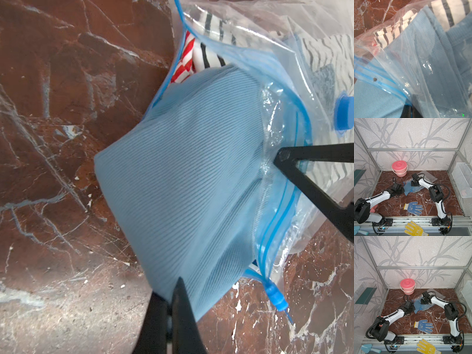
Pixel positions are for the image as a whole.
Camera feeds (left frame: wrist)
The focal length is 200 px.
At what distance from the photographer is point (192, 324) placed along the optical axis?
68 millimetres

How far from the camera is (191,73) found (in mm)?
168

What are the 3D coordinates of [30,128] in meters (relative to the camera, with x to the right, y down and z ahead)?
(-0.101, -0.032, 0.132)

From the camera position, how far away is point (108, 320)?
0.160 metres

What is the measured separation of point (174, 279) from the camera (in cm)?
9.2

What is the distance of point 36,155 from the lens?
134 millimetres

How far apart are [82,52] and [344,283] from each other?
0.542 meters

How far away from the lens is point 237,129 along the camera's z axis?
0.474 feet

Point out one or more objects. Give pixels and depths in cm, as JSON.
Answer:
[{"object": "vacuum bag", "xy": [330, 61], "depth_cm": 30.1}, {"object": "black-and-white striped garment", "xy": [205, 55], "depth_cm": 16.7}, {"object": "round blue valve cap", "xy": [345, 112], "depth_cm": 25.4}]

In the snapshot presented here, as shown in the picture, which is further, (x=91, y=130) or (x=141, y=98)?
(x=141, y=98)

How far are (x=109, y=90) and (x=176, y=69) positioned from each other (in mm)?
58

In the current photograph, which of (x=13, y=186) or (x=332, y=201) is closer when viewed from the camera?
(x=13, y=186)

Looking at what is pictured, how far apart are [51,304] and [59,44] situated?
0.581ft

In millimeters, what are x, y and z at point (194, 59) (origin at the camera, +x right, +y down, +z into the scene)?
(15, -93, 167)

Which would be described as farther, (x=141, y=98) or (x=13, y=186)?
(x=141, y=98)

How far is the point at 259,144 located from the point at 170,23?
0.449ft

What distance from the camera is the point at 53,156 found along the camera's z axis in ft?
0.457

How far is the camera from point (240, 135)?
0.484 ft
